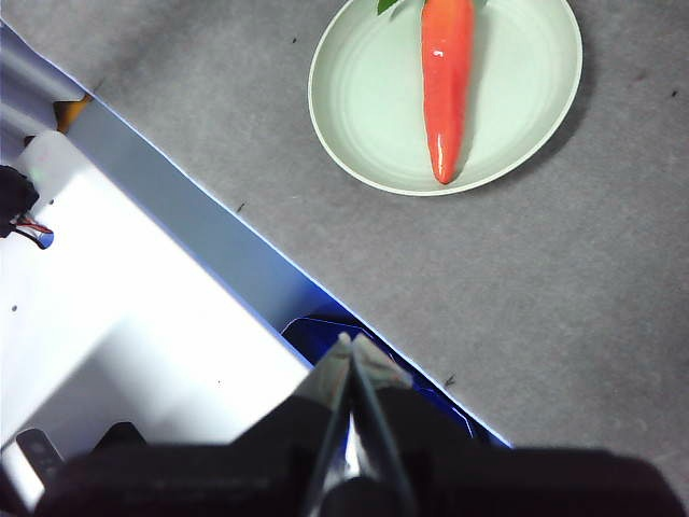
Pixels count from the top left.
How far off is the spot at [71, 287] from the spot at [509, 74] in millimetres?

405 mm

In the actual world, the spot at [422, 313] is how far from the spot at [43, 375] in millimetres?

329 mm

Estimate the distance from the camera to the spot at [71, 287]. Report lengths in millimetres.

430 mm

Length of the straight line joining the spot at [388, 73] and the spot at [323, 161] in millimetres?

88 mm

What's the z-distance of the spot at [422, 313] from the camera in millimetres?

342 mm

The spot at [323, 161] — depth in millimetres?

394 mm

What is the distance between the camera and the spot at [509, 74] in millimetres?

363 mm

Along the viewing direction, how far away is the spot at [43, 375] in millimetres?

418 mm

